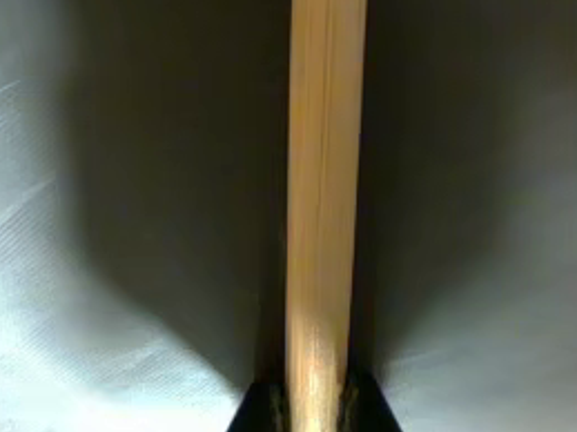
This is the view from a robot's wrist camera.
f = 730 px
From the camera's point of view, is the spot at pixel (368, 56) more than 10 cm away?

no

